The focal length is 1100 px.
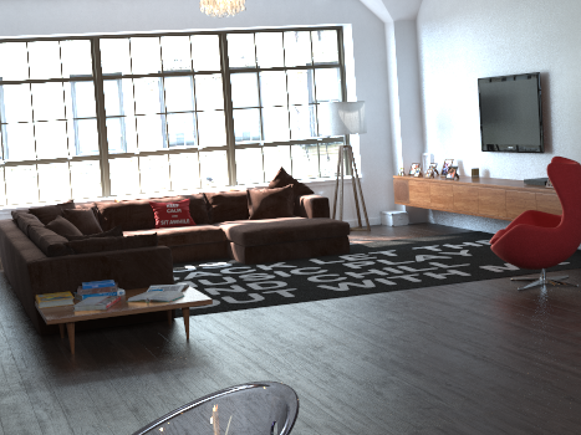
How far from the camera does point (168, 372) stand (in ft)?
21.9

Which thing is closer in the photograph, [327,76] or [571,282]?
[571,282]

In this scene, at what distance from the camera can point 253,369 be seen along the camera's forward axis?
21.6ft

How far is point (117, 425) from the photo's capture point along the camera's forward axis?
560 cm

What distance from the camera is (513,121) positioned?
11.4 metres

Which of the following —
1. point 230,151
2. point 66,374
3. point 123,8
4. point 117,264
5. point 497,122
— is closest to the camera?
point 66,374

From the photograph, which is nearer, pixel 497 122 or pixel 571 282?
pixel 571 282

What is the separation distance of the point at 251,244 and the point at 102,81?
3.39 m

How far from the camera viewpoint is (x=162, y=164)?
13.5 m

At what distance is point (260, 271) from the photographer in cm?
1055

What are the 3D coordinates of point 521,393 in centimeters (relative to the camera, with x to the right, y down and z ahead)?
(118, 90, 562)

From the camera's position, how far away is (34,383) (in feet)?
21.8

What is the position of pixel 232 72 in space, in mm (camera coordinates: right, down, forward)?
(-722, -1797, 13644)

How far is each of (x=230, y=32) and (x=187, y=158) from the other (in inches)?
64.9

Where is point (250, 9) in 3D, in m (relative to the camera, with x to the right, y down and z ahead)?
(-0.48, -2.53, 13.32)

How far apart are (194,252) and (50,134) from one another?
2.69 metres

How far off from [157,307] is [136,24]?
6236 mm

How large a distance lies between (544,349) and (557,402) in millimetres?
1142

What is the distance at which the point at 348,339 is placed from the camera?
7216 mm

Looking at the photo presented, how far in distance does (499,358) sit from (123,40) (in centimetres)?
812

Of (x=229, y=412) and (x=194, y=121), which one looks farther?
(x=194, y=121)

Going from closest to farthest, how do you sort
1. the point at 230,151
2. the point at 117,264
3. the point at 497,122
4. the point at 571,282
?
the point at 117,264 → the point at 571,282 → the point at 497,122 → the point at 230,151

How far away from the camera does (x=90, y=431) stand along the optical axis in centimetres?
553
